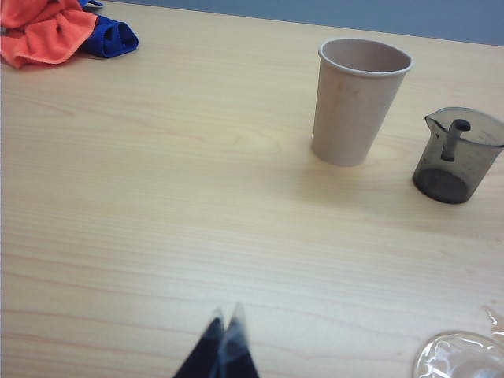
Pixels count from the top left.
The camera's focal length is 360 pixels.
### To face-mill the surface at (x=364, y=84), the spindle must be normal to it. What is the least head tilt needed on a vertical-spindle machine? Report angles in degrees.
83

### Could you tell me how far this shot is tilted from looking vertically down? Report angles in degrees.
48

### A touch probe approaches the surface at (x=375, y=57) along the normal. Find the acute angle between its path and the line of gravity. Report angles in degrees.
69

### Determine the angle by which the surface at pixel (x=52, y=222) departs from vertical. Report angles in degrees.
90

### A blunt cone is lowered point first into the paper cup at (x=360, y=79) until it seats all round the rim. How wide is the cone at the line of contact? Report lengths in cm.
6.7

